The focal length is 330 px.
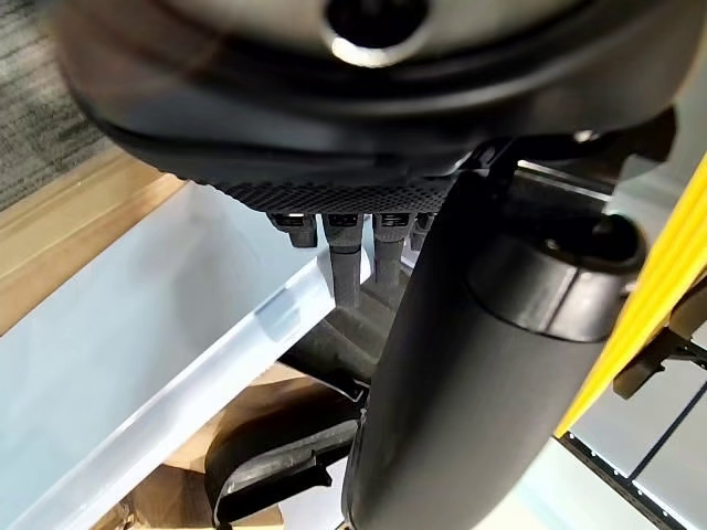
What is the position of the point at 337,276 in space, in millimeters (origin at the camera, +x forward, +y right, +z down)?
(183, -18, -1)

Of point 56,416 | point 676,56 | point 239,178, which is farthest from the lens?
point 56,416

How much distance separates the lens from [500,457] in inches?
2.52

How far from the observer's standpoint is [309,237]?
0.456 ft

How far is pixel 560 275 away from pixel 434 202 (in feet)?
0.142

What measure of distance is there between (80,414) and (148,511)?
0.116 meters

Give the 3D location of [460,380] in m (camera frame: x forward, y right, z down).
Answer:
(0.058, 0.016, 0.018)

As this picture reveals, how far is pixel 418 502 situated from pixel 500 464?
0.023m

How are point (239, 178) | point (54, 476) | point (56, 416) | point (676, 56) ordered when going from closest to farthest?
1. point (676, 56)
2. point (239, 178)
3. point (54, 476)
4. point (56, 416)

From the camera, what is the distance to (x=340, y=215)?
0.119 meters

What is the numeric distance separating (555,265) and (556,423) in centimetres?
3.4

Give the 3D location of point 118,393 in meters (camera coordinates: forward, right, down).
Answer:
(0.218, -0.165, 0.075)

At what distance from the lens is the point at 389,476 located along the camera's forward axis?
7.5 centimetres

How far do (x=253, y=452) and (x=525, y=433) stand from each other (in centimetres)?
33.9

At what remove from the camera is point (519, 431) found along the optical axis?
0.060 meters

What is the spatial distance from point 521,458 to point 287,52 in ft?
0.261

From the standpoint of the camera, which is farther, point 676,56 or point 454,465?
point 454,465

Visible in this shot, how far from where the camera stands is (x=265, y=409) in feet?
1.129

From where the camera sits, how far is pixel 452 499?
0.072 meters

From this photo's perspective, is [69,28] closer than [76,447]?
Yes

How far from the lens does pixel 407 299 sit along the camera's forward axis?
0.067 metres

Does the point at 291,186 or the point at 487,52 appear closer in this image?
the point at 487,52

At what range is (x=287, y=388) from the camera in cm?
34.8
